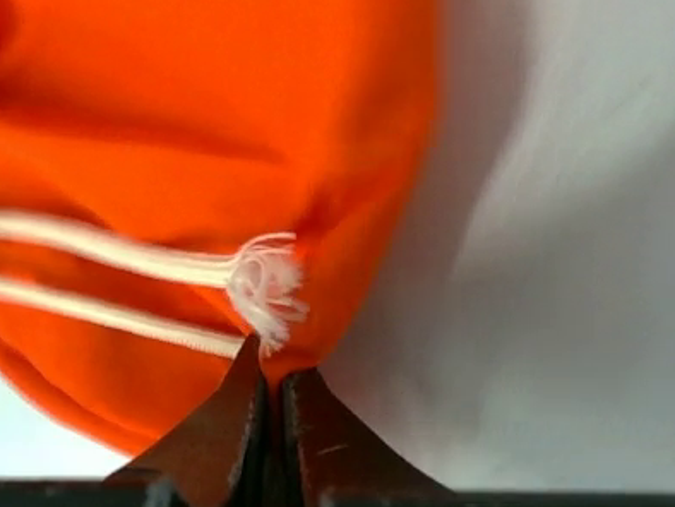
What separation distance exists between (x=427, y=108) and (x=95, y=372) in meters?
0.142

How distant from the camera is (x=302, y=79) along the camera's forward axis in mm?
149

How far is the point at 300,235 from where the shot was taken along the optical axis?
157 mm

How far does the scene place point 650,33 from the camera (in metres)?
0.114

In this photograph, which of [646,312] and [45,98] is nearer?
[646,312]

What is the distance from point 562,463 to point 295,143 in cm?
9.4

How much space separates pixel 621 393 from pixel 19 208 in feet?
0.638

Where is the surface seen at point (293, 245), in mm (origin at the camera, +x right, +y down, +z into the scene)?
(-11, -2, 156)

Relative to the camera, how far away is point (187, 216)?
0.577 ft

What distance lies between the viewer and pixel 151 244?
18.8 centimetres

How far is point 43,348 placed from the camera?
22.4 centimetres

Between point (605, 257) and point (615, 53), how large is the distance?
0.036m

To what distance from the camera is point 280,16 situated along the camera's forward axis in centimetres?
14.8

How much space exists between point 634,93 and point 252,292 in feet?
0.293

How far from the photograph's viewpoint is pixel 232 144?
0.546 ft

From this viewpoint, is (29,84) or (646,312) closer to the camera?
(646,312)

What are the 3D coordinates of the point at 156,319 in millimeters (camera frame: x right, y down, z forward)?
(-56, 20, 194)

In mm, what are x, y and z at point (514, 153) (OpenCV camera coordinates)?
(35, -20, 132)

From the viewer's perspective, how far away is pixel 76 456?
26.5 centimetres

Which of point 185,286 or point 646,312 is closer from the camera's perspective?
point 646,312

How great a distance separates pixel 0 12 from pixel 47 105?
0.109 ft
